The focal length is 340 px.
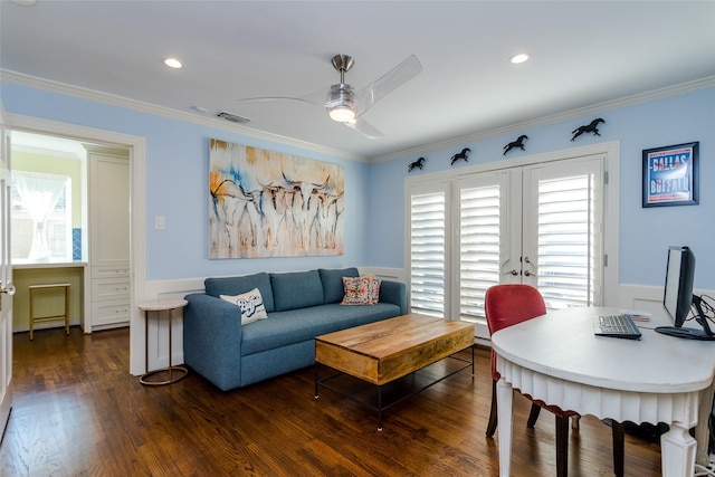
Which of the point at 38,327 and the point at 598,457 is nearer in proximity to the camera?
the point at 598,457

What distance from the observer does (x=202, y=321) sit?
9.62 feet

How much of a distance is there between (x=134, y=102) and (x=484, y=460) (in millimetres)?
3836

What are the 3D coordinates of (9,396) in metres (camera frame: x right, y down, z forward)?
(-2.36, 1.07, 2.31)

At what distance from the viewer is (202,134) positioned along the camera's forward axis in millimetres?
3523

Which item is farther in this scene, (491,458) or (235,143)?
(235,143)

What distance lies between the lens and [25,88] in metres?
2.62

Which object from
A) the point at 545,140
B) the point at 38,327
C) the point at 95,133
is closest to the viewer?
the point at 95,133

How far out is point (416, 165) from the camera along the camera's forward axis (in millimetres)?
4652

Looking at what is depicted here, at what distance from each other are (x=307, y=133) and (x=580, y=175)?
9.44ft

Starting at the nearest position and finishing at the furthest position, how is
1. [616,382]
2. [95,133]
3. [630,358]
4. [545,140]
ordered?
[616,382], [630,358], [95,133], [545,140]

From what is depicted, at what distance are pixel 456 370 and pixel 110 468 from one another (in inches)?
105

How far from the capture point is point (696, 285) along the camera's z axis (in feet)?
8.89

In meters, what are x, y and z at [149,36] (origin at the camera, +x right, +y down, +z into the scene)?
(-1.27, -1.24, 2.09)

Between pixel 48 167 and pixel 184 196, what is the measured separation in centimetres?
304

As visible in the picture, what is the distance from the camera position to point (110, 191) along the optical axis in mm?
4684

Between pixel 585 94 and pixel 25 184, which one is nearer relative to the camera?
pixel 585 94

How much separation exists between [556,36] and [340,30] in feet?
4.33

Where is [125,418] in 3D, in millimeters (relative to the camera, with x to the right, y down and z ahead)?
(-1592, 1236, 2344)

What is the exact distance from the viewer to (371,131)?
110 inches

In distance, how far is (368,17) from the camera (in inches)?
74.9

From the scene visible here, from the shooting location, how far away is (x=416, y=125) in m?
3.72

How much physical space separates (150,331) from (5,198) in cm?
157
